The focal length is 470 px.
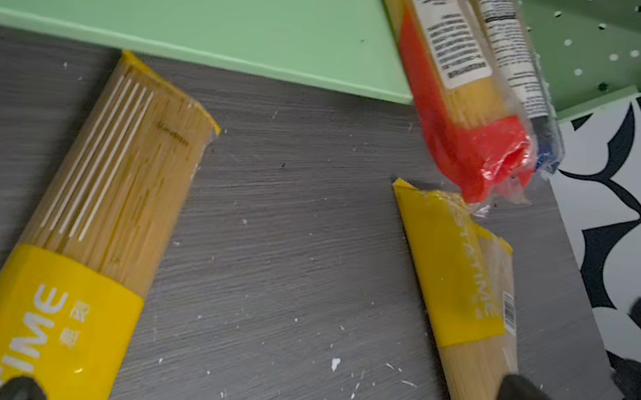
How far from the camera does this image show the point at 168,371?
306 mm

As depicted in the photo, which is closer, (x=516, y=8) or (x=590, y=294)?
(x=516, y=8)

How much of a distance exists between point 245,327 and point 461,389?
0.711 feet

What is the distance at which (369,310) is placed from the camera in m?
0.442

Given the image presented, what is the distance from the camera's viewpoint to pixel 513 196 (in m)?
0.366

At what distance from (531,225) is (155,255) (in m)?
0.560

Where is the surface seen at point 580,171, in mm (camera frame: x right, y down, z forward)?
(411, -50, 814)

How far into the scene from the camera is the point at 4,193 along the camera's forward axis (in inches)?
10.13

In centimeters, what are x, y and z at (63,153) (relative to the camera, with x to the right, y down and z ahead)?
(-16.7, -2.8, 28.4)

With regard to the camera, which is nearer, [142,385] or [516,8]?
[142,385]

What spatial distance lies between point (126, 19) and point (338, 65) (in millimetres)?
138

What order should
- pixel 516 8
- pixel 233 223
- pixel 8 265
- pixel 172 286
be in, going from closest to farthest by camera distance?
pixel 8 265
pixel 172 286
pixel 233 223
pixel 516 8

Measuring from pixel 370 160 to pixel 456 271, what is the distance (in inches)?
5.06

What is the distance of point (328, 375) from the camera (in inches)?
15.50

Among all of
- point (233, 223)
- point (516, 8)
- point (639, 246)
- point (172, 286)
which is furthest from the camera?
point (639, 246)

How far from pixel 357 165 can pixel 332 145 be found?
1.41 inches

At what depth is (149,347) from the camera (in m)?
0.301

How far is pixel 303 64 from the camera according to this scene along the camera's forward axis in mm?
270

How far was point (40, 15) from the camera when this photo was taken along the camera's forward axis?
0.557 ft

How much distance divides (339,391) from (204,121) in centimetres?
22.7

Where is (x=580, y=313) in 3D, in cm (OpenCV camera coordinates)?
(35.0, 14.0, 72.0)

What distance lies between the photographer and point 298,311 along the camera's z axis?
0.388 m

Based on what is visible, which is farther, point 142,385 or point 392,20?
point 392,20
